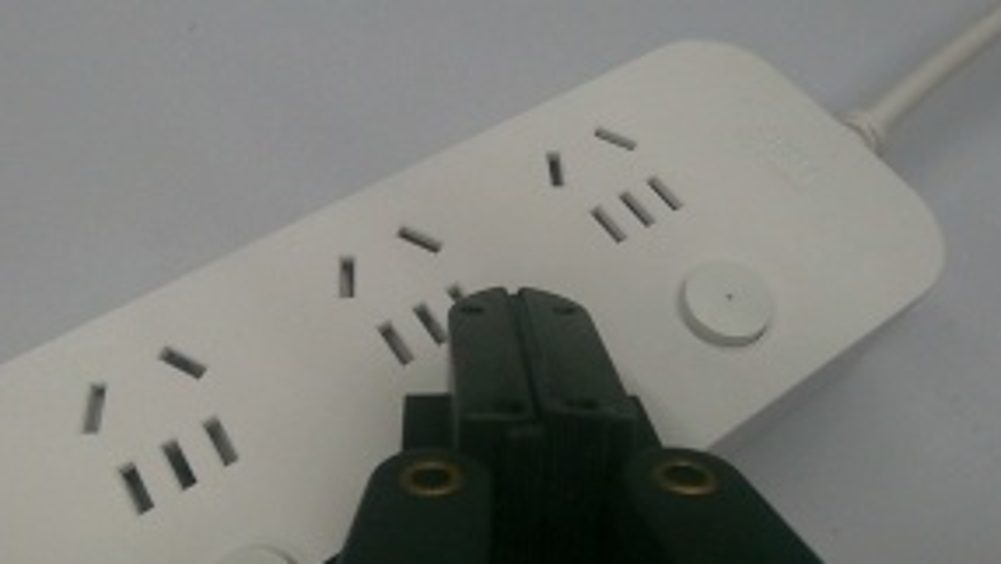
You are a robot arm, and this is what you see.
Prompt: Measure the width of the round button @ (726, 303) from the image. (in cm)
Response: 1.5 centimeters

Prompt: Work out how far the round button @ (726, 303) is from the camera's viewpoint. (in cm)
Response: 11.9 centimeters

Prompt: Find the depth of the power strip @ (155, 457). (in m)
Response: 0.106 meters

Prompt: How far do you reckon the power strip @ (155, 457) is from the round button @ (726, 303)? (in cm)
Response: 8.8 centimeters

